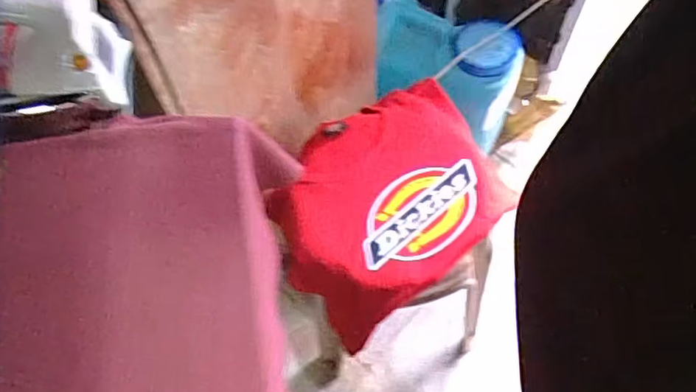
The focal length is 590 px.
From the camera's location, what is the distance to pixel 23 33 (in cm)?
46.9

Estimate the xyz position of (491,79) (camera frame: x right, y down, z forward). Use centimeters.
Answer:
(26.8, -21.9, 110.5)

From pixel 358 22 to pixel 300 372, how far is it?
0.704 m

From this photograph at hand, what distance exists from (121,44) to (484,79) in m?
0.734

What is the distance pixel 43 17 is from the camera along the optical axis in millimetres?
461

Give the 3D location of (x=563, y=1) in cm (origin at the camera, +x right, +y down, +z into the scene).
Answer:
(43.6, -39.2, 119.3)

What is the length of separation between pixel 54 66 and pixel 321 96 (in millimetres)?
621

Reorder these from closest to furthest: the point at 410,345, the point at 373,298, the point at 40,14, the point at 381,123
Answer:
1. the point at 40,14
2. the point at 373,298
3. the point at 381,123
4. the point at 410,345

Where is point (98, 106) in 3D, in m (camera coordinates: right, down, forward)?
(-0.218, -0.078, 0.516)

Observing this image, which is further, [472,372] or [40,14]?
[472,372]

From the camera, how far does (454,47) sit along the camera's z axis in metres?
1.181

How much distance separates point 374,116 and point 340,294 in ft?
1.073

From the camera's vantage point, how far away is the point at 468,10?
1.463 meters

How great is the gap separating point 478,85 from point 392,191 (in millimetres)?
323

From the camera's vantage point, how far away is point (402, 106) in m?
1.060

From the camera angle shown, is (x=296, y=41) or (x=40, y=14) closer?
(x=40, y=14)

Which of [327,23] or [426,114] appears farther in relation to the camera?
[426,114]

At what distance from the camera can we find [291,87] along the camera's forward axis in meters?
0.944

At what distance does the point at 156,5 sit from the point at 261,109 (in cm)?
29.9

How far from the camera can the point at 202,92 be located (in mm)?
770

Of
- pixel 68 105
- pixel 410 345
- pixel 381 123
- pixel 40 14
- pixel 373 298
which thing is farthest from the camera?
pixel 410 345

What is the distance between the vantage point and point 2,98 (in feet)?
1.619

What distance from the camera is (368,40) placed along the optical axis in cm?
101.8
